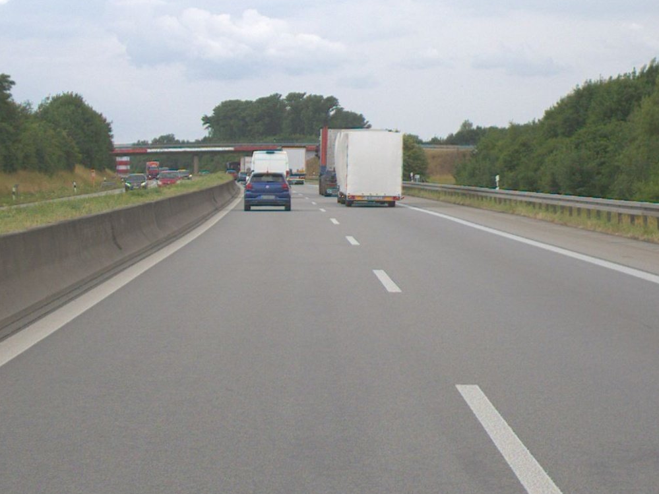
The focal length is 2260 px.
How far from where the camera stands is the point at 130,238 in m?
36.0

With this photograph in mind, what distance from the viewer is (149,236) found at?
3929cm

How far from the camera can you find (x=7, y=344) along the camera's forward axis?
757 inches

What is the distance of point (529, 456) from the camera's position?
39.4 feet

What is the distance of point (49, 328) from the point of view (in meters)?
21.0

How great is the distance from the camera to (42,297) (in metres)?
23.4

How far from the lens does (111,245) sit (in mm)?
32438

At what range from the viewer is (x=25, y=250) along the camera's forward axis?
77.1 ft
